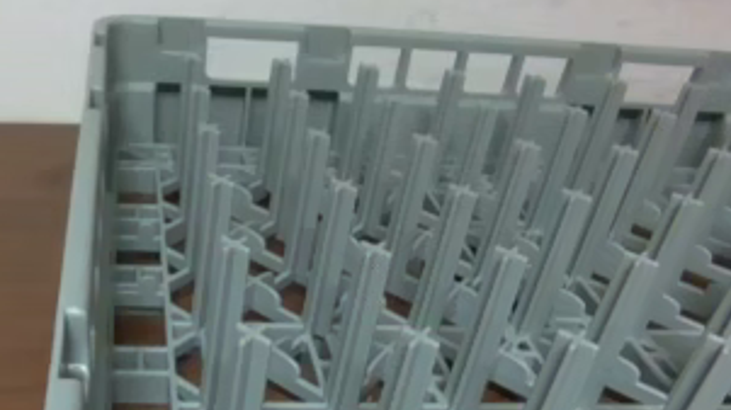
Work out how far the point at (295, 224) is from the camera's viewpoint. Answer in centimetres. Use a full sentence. From the lens, the point at (295, 224) is about 41.8 cm away.
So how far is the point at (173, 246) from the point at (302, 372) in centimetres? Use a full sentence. The estimated distance from the point at (302, 372) to the point at (173, 246) is 12.0 cm.
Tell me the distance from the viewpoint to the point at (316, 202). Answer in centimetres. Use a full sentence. The depth of the point at (316, 202) is 40.4 cm.
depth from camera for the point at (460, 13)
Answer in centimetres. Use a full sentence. Relative to the camera, the point at (460, 13) sits at a depth of 62.4 cm.
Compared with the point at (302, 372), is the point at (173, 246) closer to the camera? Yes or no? no
